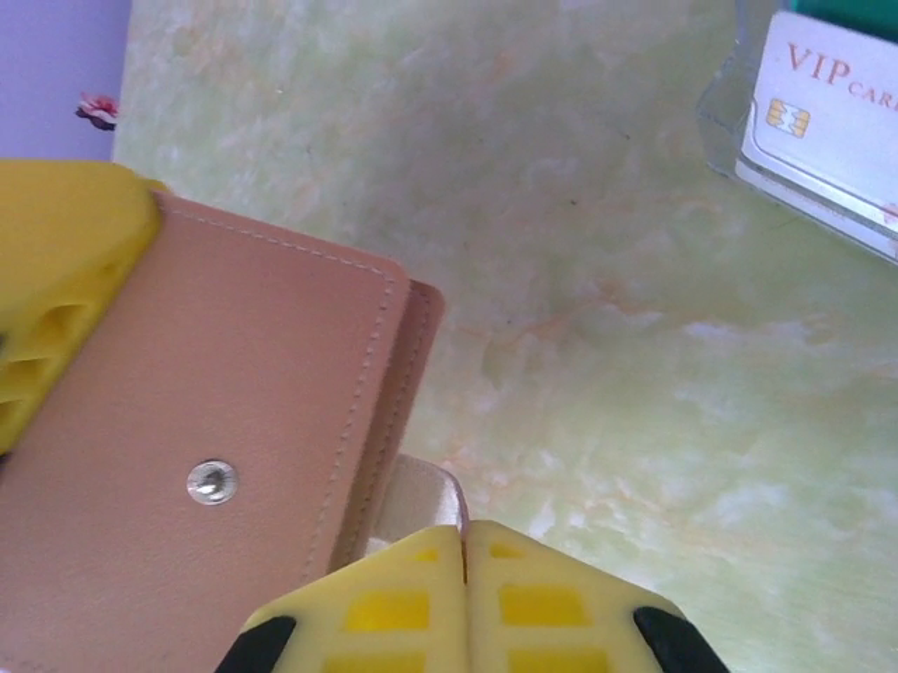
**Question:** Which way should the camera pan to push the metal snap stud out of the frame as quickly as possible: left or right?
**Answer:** Right.

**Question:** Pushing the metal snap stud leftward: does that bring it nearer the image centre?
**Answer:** No.

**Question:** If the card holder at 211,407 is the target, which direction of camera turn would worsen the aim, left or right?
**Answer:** Right.

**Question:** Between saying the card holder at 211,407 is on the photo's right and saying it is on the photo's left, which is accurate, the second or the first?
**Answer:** The second.

